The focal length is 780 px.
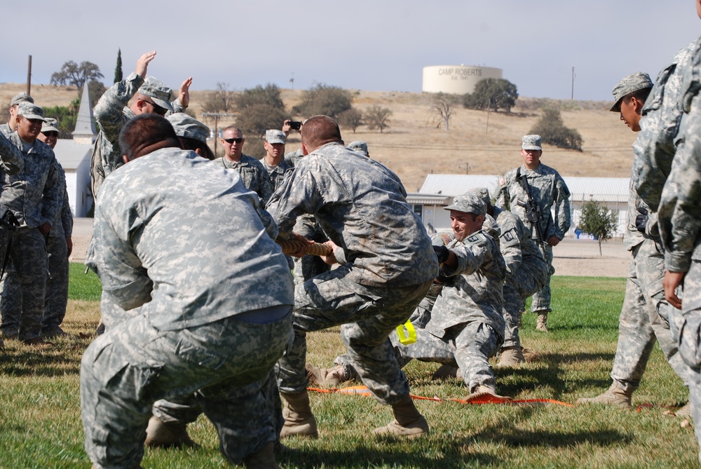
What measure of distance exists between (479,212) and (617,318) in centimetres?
674

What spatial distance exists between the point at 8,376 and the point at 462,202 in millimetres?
4361

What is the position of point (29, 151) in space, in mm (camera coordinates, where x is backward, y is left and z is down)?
(-8953, 3684, -956)

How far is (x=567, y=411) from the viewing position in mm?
6098

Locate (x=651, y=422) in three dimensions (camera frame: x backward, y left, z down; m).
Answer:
(-5.71, -2.20, 1.37)

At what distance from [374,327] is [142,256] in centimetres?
199

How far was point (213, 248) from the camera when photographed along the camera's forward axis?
11.3 feet

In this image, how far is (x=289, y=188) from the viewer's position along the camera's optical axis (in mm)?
4992

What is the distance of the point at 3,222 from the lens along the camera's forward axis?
7867 mm

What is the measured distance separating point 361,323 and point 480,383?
1709mm

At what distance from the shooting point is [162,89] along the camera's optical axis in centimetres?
669

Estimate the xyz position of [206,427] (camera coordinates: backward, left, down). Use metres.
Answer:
(-5.39, 0.99, 1.34)

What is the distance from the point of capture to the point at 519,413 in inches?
235

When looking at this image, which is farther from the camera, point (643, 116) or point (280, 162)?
point (280, 162)

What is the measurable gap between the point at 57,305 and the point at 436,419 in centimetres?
587

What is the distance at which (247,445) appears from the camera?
3879 mm

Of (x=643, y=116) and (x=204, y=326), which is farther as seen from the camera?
(x=643, y=116)

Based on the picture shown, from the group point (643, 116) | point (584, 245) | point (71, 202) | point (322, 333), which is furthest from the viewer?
point (71, 202)

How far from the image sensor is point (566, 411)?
6.07 meters

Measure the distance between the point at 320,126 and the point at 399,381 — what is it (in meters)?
1.80

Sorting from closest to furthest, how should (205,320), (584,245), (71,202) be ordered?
1. (205,320)
2. (584,245)
3. (71,202)

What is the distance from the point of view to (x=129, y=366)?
3.47m

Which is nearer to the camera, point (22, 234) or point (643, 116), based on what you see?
point (643, 116)
